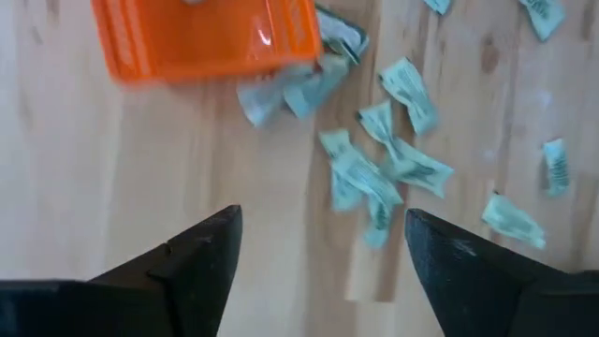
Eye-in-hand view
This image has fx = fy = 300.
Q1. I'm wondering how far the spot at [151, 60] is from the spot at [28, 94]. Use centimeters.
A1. 7.8 centimeters.

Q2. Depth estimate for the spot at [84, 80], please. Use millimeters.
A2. 195 millimeters.

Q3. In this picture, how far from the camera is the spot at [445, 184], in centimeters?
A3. 26.0 centimeters.

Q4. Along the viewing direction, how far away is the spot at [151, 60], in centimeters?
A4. 19.3 centimeters.

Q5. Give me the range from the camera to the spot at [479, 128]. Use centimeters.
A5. 26.7 centimeters.

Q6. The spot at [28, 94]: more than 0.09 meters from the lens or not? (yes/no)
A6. Yes.

